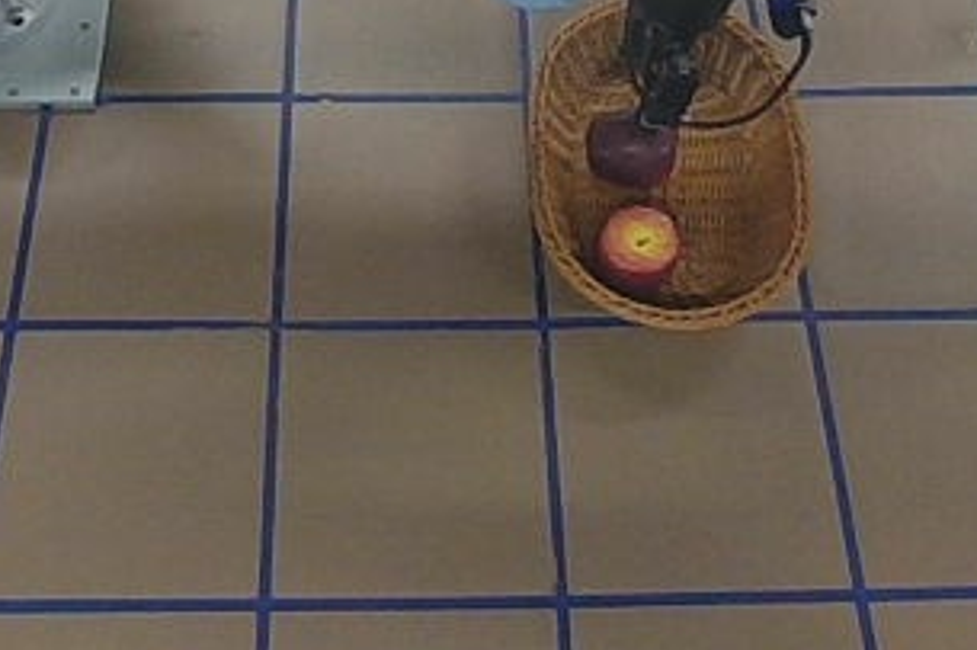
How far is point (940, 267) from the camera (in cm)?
108.2
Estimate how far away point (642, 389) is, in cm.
102.9
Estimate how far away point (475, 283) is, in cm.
107.9
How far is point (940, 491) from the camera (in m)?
0.981
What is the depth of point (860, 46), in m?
1.203
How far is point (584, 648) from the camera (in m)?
0.927
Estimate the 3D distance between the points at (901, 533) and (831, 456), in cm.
7.8
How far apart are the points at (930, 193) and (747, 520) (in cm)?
37.1
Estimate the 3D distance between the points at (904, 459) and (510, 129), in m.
0.452
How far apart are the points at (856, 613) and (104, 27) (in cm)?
87.4
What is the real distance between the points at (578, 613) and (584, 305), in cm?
26.1
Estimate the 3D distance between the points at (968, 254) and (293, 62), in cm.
66.8
